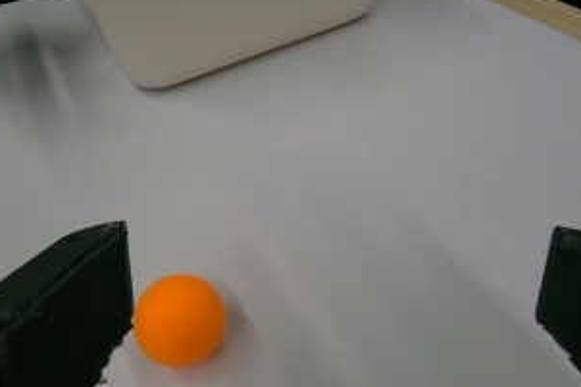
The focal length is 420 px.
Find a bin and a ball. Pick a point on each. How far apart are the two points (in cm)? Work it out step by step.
Bin: at (222, 22), depth: about 31.4 cm
Ball: at (177, 320), depth: about 17.1 cm
Offset in the image plane: about 18.5 cm
Depth offset = 31.4 - 17.1 = 14.3 cm
Straight-line distance = sqrt(offset in the image plane^2 + depth offset^2) = sqrt(18.5^2 + 14.3^2) = 23.4 cm
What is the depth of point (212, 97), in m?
0.327
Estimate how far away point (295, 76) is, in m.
0.341
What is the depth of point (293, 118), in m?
0.306
